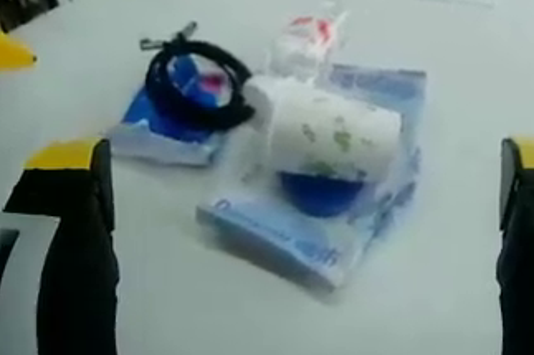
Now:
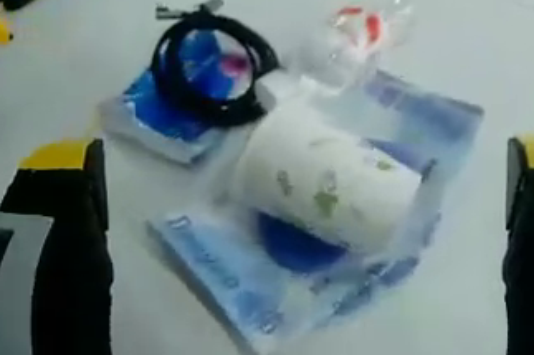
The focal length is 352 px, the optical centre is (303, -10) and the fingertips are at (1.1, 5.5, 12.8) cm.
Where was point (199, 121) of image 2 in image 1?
[201, 129]
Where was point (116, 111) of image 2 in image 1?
[126, 134]
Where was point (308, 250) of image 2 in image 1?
[331, 195]
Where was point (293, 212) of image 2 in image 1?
[319, 157]
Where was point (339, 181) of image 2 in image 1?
[347, 122]
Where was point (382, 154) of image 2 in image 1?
[367, 103]
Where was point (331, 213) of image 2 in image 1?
[348, 148]
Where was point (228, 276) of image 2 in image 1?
[281, 232]
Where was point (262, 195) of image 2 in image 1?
[292, 150]
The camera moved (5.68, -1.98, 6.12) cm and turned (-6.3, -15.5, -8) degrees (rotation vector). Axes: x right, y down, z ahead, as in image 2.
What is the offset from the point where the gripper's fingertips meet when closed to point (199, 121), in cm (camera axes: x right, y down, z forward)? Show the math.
Match in image 1: (201, 129)
Lens distortion: significant, but it mostly cancels in the depth
With the camera's turn undone = (201, 129) rotated by (6.3, 15.5, 8) degrees = (286, 73)
Shift in x = 286 - 199 = 87 px
Pixels from centre = 286 - 303 = -17 px
Depth = (focal length * move right - pixels from centre * move ahead) / shift = (352 * 5.68 - (-17) * 6.12) / 87 = (1999.36 - (-104.04)) / 87 = 2103.4 / 87 = 24.2 cm
Right of the camera: about -7.8 cm
Down from the camera: about 9.8 cm
Offset = (right, down, depth) - fingertips = (-7.8, 9.8, 24.2) - (1.1, 5.5, 12.8) = (-8.9, 4.3, 11.4) cm
Is that point where the fingertips would close? no
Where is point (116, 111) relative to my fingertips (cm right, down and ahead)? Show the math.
Match in image 1: (126, 134)
Lens distortion: significant, but it mostly cancels in the depth
With the camera's turn undone = (126, 134) rotated by (6.3, 15.5, 8) degrees = (224, 63)
Shift in x = 224 - 116 = 108 px
Pixels from centre = 224 - 303 = -79 px
Depth = (focal length * move right - pixels from centre * move ahead) / shift = (352 * 5.68 - (-79) * 6.12) / 108 = (1999.36 - (-483.48)) / 108 = 2482.84 / 108 = 23.0 cm
Right of the camera: about -14.3 cm
Down from the camera: about 9.3 cm
Offset = (right, down, depth) - fingertips = (-14.3, 9.3, 23.0) - (1.1, 5.5, 12.8) = (-15.4, 3.8, 10.2) cm
Is that point where the fingertips would close? no
